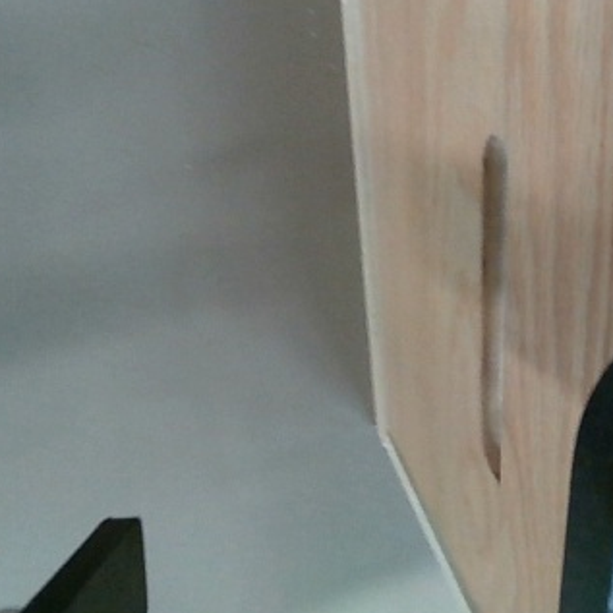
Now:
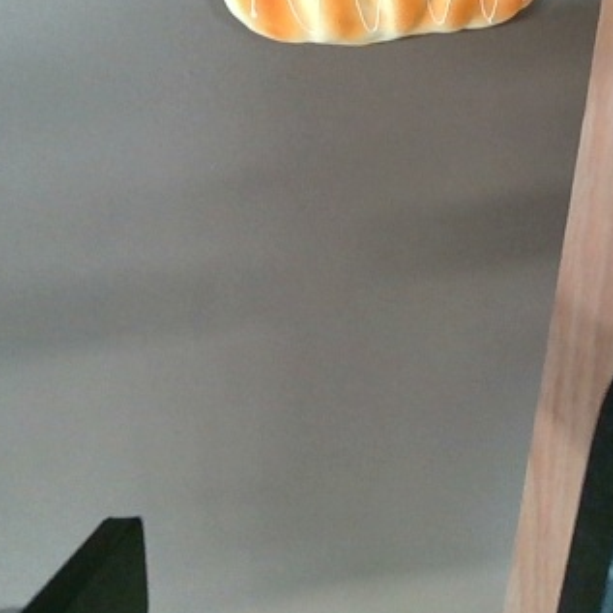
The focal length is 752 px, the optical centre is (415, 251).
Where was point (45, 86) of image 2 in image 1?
out of view
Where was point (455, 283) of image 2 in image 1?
out of view
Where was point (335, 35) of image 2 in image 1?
out of view
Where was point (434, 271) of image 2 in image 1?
out of view
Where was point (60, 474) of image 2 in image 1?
out of view
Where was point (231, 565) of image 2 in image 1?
out of view
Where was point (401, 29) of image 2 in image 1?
out of view
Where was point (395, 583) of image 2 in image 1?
out of view
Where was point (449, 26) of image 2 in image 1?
out of view
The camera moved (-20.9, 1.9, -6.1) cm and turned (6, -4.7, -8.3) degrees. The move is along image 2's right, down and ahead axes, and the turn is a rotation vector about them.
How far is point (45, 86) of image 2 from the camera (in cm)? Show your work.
Same point in image 1: out of view, so can't triangulate
Estimated depth ~ 31.4 cm
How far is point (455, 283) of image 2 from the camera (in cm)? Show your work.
Same point in image 1: out of view, so can't triangulate
Estimated depth ~ 39.1 cm
